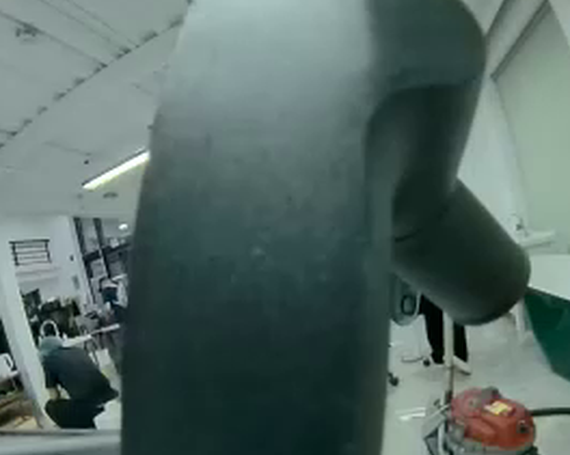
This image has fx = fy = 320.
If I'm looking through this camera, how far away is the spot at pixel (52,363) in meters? 2.14 m.
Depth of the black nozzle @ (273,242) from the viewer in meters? 0.05 m.
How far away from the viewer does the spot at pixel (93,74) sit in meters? 2.39 m.
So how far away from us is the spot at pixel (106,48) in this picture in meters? 2.18 m.
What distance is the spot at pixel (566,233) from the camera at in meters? 2.29 m.
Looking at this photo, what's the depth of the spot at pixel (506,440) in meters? 0.72 m.
